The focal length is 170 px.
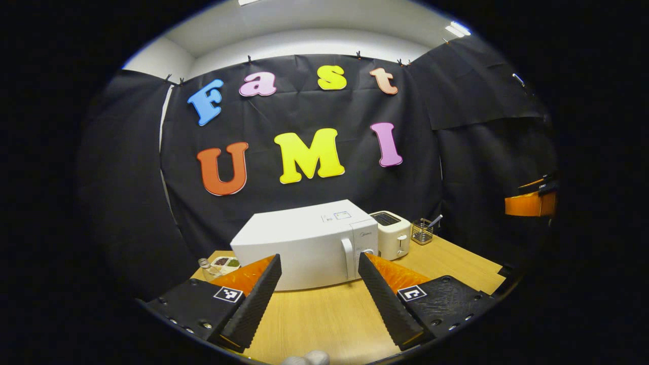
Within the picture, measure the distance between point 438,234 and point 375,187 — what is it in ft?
2.096

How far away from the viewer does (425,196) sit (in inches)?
33.85

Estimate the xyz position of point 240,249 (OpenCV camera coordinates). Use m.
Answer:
(-0.198, 0.176, 0.324)

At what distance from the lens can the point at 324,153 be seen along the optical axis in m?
0.803

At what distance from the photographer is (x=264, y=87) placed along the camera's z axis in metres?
0.708

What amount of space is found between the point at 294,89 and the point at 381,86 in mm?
555

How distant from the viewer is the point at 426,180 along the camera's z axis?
848 millimetres

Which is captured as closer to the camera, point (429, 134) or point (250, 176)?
point (250, 176)

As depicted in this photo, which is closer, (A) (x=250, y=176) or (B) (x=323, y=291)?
(B) (x=323, y=291)

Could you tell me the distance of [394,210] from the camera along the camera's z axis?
860 mm

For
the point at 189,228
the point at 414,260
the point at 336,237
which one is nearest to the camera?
the point at 336,237

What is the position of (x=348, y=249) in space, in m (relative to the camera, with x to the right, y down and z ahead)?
(0.061, 0.176, 0.361)

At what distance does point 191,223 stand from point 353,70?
1439 millimetres

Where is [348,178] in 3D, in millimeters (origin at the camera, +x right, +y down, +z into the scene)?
(132, -41, 824)

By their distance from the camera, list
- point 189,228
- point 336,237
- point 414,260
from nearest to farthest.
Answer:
point 336,237
point 414,260
point 189,228

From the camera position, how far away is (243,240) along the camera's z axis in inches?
13.36

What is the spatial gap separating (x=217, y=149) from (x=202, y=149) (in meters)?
0.099

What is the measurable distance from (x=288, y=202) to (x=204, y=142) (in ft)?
1.924

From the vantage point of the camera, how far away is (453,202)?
77.1 cm

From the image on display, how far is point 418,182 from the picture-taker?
864 millimetres

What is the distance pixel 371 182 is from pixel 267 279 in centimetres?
79.5

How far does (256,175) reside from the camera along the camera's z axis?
74.1 cm
